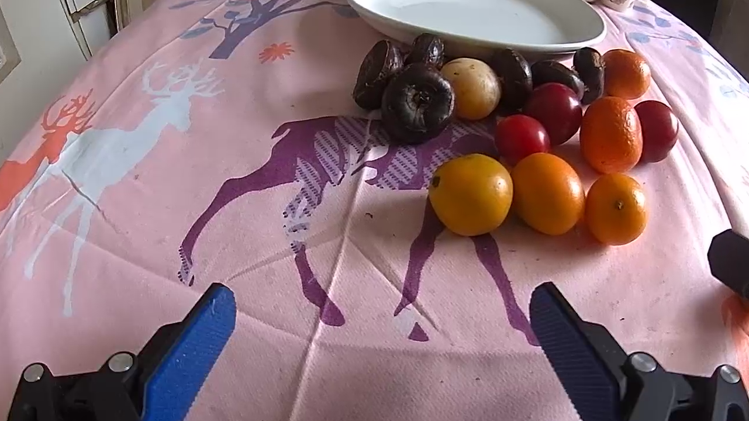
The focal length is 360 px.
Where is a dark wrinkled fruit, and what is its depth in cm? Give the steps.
Location: (417, 107)
Endpoints: (388, 133), (444, 77)
Size in pixels = √((444 - 388)² + (133 - 77)²) = 79 px
Physical size ≈ 4.6 cm
Distance = focal length × physical size / size in pixels = 360 × 4.6 / 79 = 21.0 cm
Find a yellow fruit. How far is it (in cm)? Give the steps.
Location: (472, 189)
Endpoints: (435, 213), (509, 176)
Size in pixels = √((509 - 435)² + (213 - 176)²) = 83 px
Physical size ≈ 3.6 cm
Distance = focal length × physical size / size in pixels = 360 × 3.6 / 83 = 15.6 cm
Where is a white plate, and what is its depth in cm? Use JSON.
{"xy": [482, 9], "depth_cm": 34.1}
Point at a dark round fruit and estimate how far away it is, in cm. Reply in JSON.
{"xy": [511, 67], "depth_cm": 20.8}
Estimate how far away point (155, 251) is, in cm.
16.1
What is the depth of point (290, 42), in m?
0.301
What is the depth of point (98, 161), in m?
0.204
